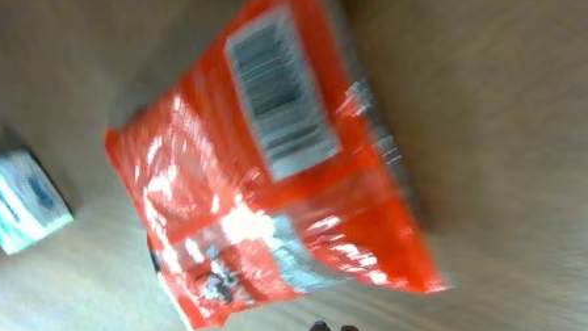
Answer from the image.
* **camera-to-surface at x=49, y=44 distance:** 23.6 centimeters.
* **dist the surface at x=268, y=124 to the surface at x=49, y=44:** 16.6 centimeters.
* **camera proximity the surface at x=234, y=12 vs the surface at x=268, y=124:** The surface at x=268, y=124.
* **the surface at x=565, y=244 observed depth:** 12.3 centimeters.
